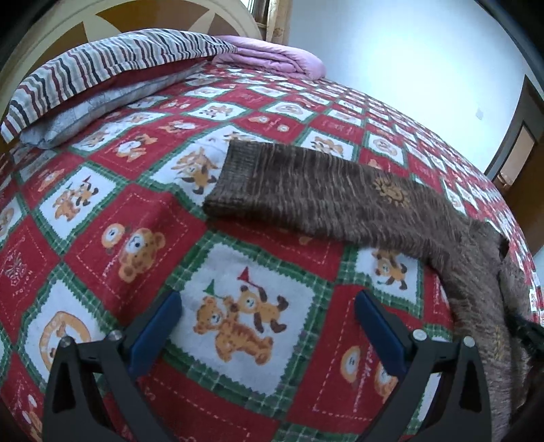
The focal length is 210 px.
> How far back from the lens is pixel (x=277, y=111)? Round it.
Looks like 33 cm.
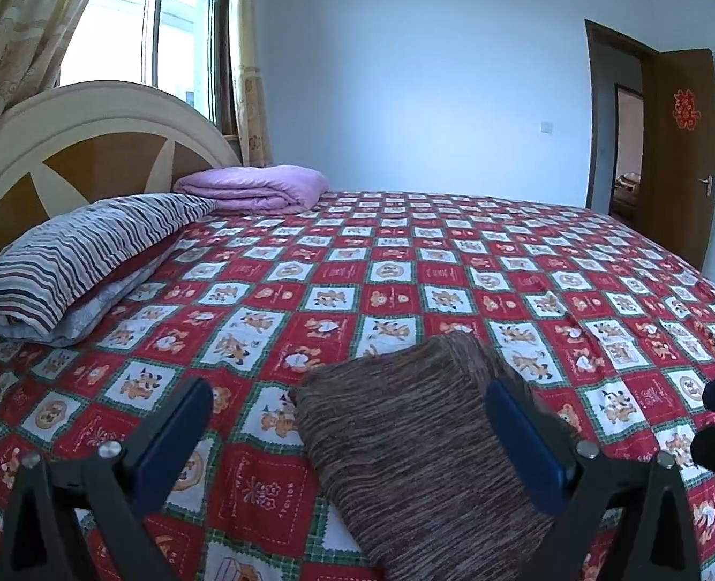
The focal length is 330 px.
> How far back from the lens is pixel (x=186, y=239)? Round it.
Looks like 85 cm.
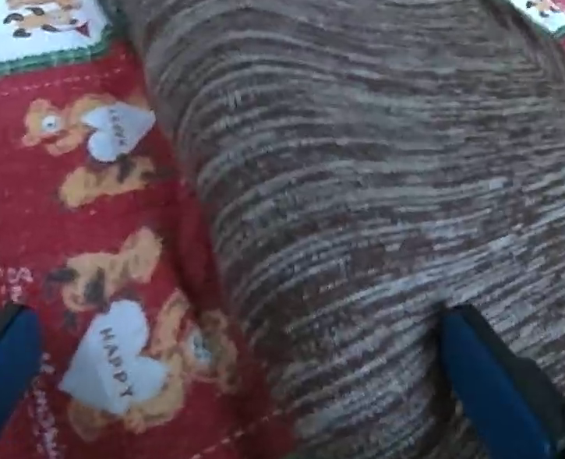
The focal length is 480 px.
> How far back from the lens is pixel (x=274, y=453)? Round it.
Looks like 11 cm.
